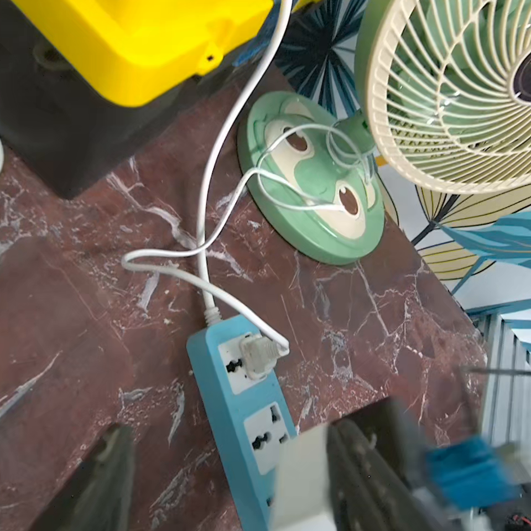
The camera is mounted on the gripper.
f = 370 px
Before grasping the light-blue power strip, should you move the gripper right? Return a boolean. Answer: True
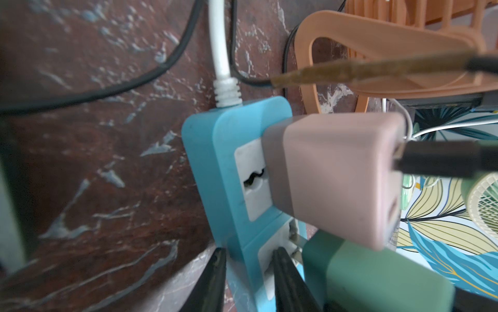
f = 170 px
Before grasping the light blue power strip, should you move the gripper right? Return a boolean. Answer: False
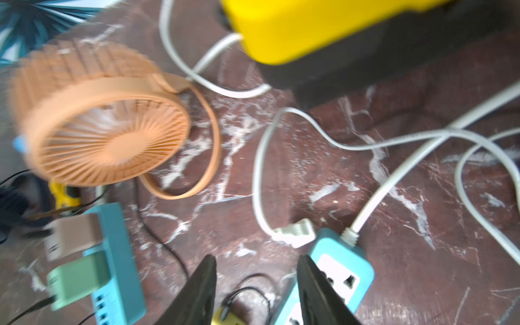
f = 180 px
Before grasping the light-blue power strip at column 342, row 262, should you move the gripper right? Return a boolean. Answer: True
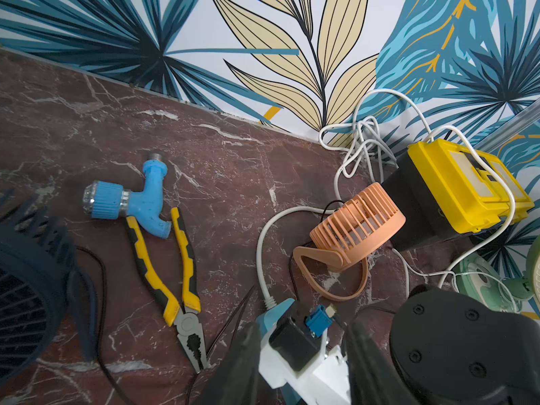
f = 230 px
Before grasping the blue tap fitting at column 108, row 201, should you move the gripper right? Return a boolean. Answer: False
